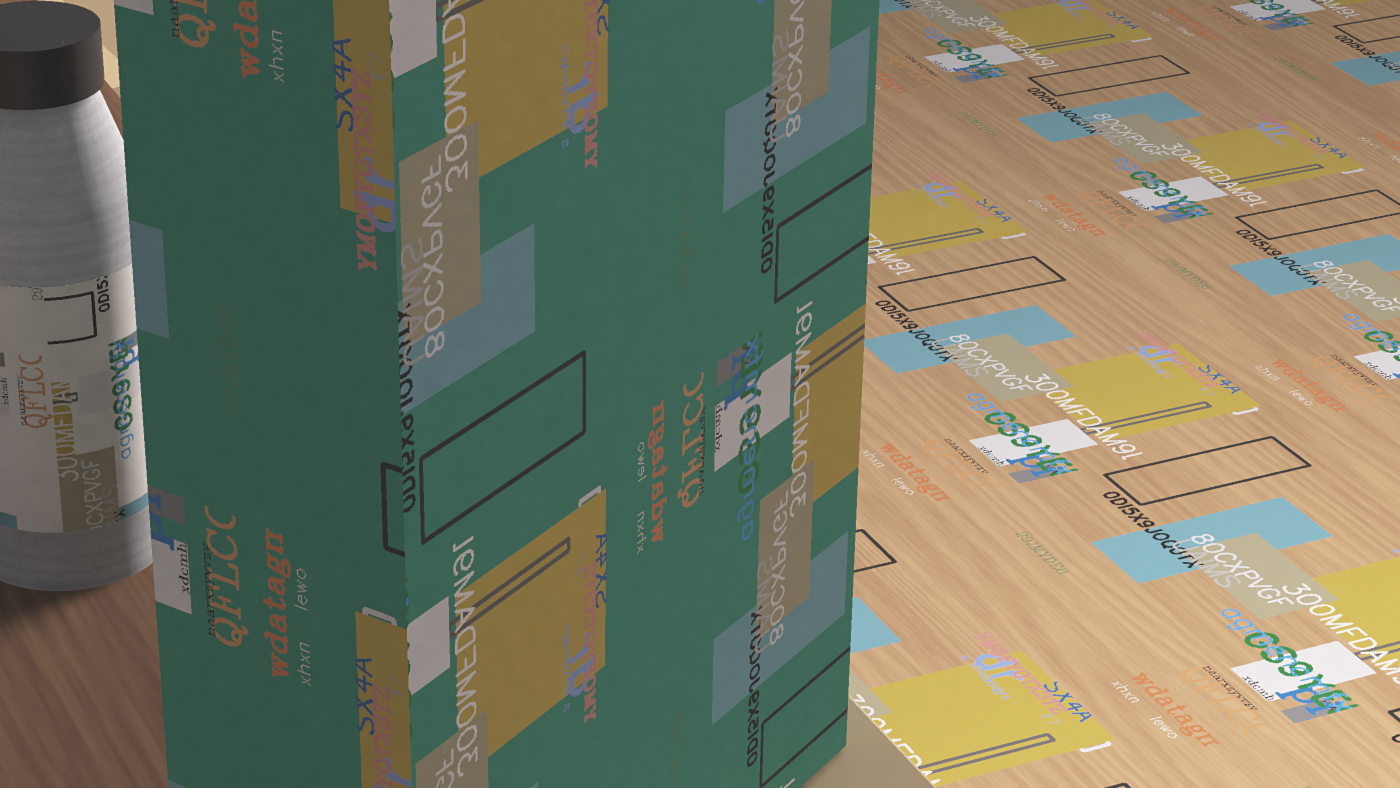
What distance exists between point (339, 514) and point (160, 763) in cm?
16.7

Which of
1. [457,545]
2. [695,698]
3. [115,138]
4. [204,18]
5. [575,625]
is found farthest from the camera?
[115,138]

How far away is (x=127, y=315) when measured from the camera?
707 mm

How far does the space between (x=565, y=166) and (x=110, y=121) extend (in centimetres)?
20.5

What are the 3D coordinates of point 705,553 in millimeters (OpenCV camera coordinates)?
(1, 29, 600)

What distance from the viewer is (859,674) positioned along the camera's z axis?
222.1 centimetres

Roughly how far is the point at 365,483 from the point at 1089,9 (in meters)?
2.919

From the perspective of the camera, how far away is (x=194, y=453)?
0.532 meters

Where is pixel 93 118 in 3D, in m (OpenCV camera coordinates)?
(-0.128, -0.058, 0.691)

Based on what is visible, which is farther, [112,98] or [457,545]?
[112,98]

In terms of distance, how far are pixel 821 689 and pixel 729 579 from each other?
5.7 cm

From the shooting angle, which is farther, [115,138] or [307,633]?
[115,138]

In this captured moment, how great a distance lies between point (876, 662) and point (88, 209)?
158.1cm

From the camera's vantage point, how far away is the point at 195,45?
19.53 inches

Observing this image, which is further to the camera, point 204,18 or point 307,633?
point 307,633

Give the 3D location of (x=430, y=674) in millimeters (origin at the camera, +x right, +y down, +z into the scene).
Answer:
(-44, 45, 530)

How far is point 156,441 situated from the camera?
0.536 meters

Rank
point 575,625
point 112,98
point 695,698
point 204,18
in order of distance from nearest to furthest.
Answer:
point 204,18 → point 575,625 → point 695,698 → point 112,98

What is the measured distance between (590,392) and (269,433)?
58 mm

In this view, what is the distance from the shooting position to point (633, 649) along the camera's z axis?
58.6 centimetres

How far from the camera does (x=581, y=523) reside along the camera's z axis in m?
0.559

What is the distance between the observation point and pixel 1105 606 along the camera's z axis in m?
2.307

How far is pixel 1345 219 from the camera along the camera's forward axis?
2907 mm
